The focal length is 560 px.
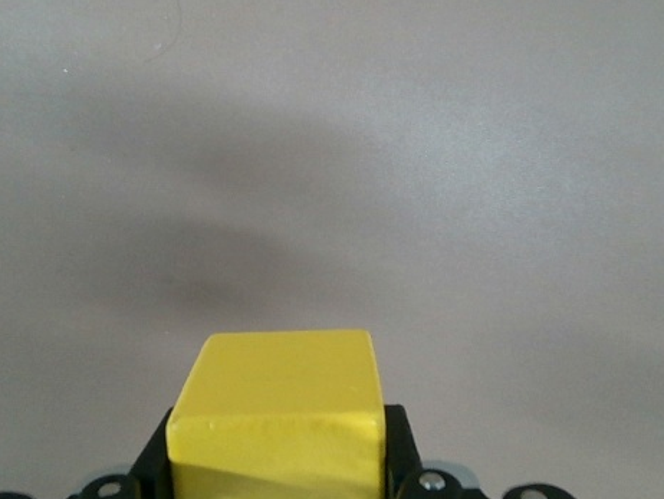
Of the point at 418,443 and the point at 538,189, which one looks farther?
the point at 418,443

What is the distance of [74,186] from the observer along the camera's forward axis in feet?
1.096

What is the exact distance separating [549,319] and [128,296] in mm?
259

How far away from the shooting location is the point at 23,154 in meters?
0.332

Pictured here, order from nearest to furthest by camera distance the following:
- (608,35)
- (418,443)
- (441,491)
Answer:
(441,491) → (608,35) → (418,443)

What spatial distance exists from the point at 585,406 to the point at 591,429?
0.052 feet

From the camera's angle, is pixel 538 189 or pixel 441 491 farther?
pixel 538 189

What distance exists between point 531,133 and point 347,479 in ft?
0.835

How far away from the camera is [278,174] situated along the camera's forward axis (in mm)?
330

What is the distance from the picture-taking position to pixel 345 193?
0.331 meters

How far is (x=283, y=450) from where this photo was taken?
0.125 m

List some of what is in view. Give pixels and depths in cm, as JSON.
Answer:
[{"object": "block", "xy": [275, 443], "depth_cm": 12.5}]

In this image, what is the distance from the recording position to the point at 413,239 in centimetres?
33.4

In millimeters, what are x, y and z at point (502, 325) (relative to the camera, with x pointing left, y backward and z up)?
(-104, -342, -46)

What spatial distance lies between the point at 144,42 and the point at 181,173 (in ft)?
0.259

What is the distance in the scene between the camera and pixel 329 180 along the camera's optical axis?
330mm

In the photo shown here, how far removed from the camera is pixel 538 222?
0.330m

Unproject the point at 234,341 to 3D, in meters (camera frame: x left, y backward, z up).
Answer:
(0.028, -0.161, -0.026)
